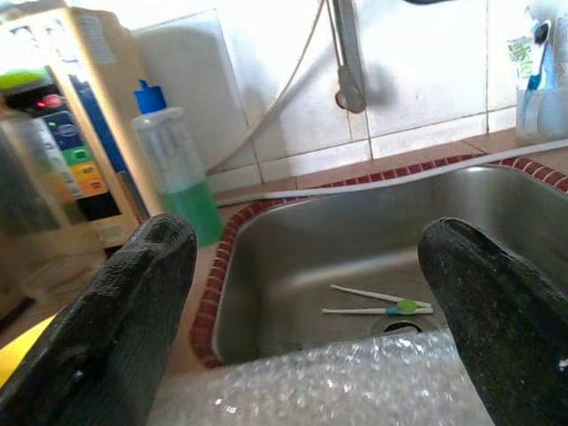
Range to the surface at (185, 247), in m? 0.090 metres
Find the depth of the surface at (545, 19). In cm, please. 41.5 centimetres
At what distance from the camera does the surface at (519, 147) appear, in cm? 50.5 centimetres
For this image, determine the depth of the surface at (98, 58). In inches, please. 14.9 inches
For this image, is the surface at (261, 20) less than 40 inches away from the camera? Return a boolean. true
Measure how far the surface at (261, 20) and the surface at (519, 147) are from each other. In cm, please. 41.5 centimetres
